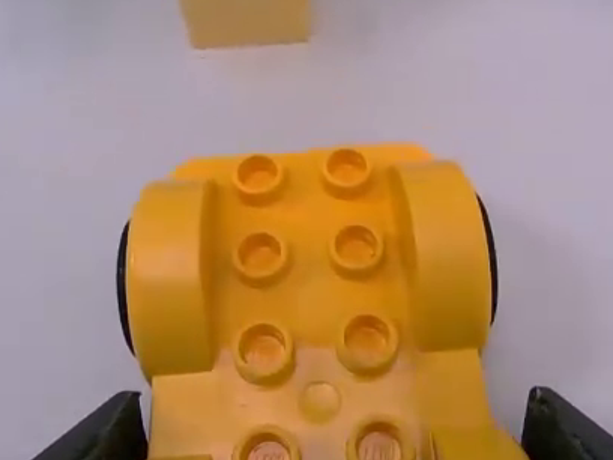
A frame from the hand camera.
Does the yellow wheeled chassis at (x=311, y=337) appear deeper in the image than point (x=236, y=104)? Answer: No.
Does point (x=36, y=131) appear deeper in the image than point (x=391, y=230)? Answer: Yes.
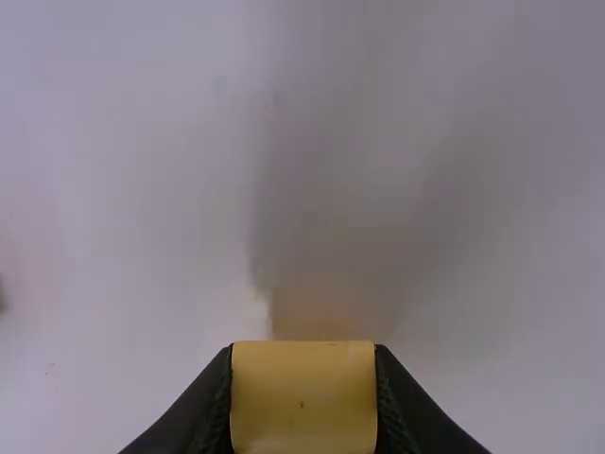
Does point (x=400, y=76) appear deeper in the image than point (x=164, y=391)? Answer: No.
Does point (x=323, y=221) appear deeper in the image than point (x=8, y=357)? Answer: No.
